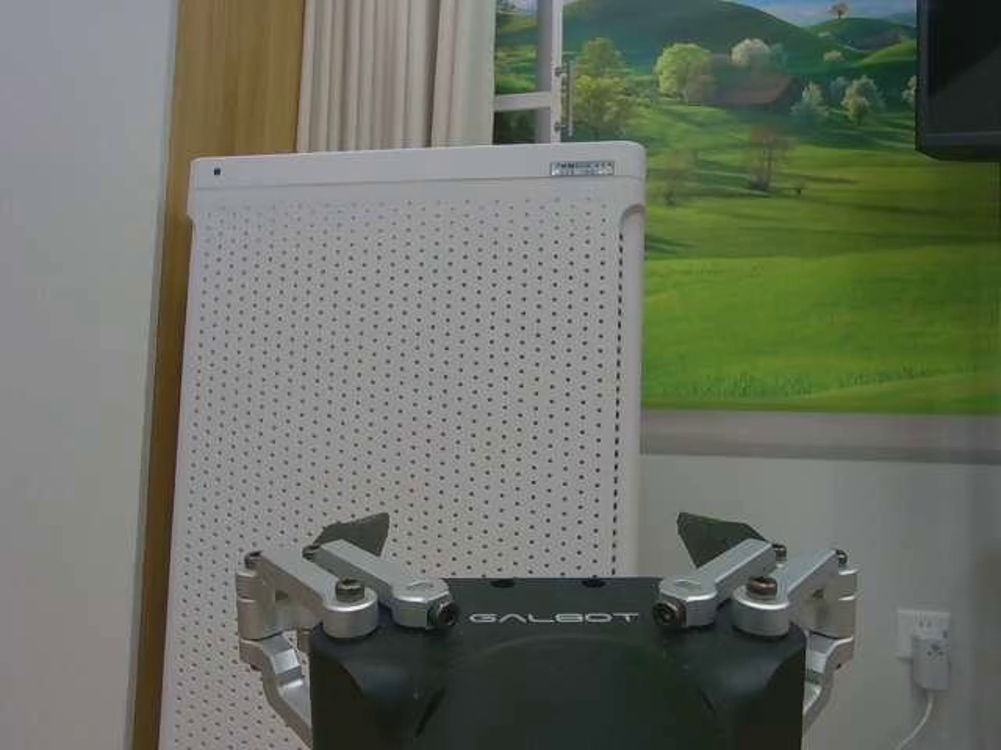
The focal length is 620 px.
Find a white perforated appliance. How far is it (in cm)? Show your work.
Location: (412, 339)
Edges: (180, 441), (636, 451)
Size in pixels = √((636 - 180)² + (451 - 441)²) = 456 px
Real size ≈ 53.7 cm
Distance = focal length · real size / size in pixels = 620 · 53.7 / 456 = 73.0 cm
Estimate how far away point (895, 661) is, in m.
1.067
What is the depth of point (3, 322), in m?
0.816
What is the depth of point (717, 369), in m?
1.143
